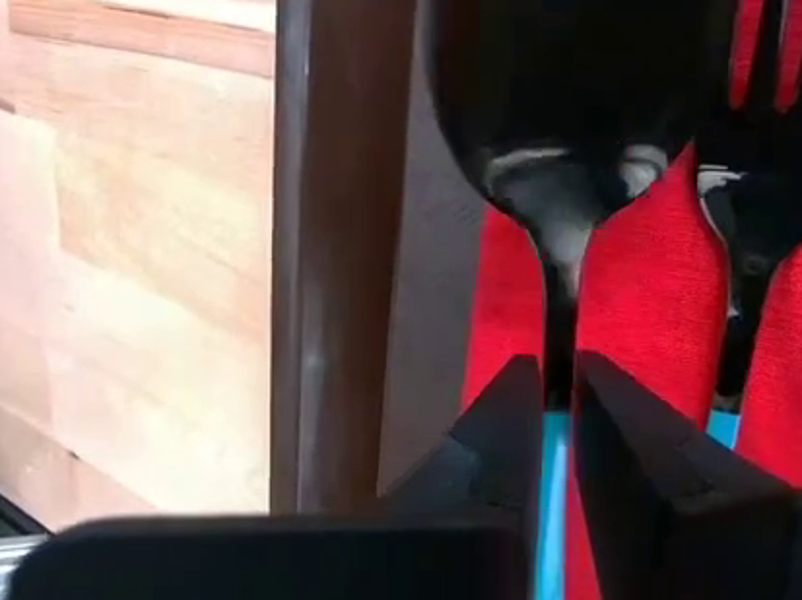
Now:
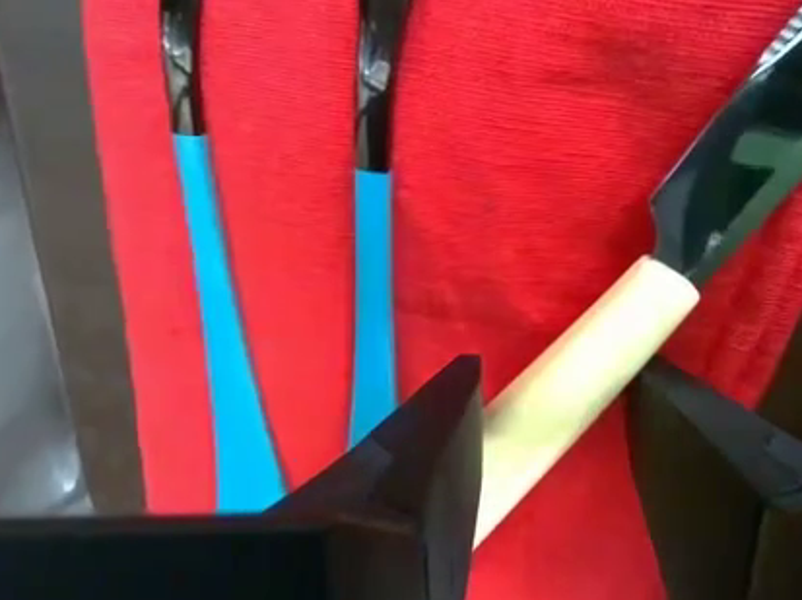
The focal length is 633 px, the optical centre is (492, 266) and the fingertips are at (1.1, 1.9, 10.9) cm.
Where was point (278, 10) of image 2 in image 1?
[649, 296]
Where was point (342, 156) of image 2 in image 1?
[700, 398]
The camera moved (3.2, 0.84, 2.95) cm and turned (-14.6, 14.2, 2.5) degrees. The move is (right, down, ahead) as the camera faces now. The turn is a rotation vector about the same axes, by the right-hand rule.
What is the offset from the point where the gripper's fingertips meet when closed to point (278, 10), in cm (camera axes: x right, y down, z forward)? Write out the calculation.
Match in image 1: (649, 296)
Lens distortion: small
Corrected for the turn = (649, 296) rotated by (14.6, -14.2, -2.5) degrees = (487, 130)
Shift in x = 487 - 278 = 209 px
Pixels from centre = 487 - 492 = -5 px
Depth = (focal length * move right - pixels from centre * move ahead) / shift = (633 * 3.2 - (-5) * 2.95) / 209 = (2025.6 - (-14.75)) / 209 = 2040.35 / 209 = 9.8 cm
Right of the camera = (x - centre x) * depth / focal length = (278 - 492) * 9.8 / 633 = -3.3 cm
Down from the camera = (y - centre y) * depth / focal length = (10 - 266) * 9.8 / 633 = -4.0 cm
Offset = (right, down, depth) - fingertips = (-3.3, -4.0, 9.8) - (1.1, 1.9, 10.9) = (-4.4, -5.9, -1.1) cm
Is that point where the fingertips would close? no
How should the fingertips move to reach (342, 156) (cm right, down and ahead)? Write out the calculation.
Match in image 1: (700, 398)
Lens distortion: small
Corrected for the turn = (700, 398) rotated by (14.6, -14.2, -2.5) degrees = (535, 226)
Shift in x = 535 - 342 = 193 px
Pixels from centre = 535 - 492 = 43 px
Depth = (focal length * move right - pixels from centre * move ahead) / shift = (633 * 3.2 - 43 * 2.95) / 193 = (2025.6 - 126.85) / 193 = 1898.75 / 193 = 9.8 cm
Right of the camera = (x - centre x) * depth / focal length = (342 - 492) * 9.8 / 633 = -2.3 cm
Down from the camera = (y - centre y) * depth / focal length = (156 - 266) * 9.8 / 633 = -1.7 cm
Offset = (right, down, depth) - fingertips = (-2.3, -1.7, 9.8) - (1.1, 1.9, 10.9) = (-3.4, -3.6, -1.1) cm
Is that point where the fingertips would close? no
